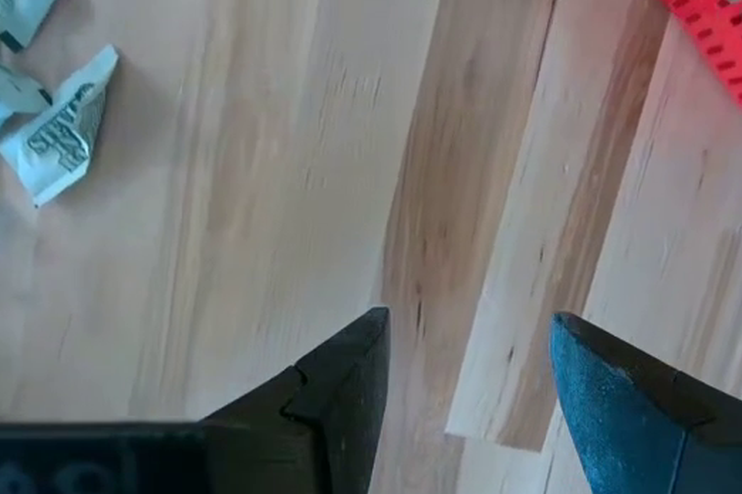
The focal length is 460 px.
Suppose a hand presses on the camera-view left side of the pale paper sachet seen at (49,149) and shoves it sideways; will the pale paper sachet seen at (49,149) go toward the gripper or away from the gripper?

toward the gripper

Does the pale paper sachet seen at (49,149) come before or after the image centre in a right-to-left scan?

after

